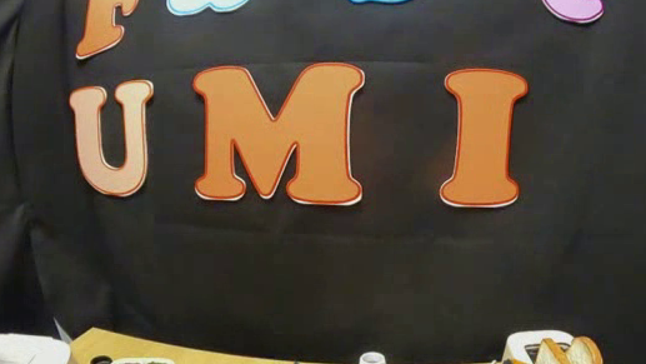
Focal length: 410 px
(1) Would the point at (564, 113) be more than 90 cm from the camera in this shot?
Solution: no
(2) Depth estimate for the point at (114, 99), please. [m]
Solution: 0.886 m
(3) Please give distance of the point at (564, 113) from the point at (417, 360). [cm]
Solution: 69.4 cm
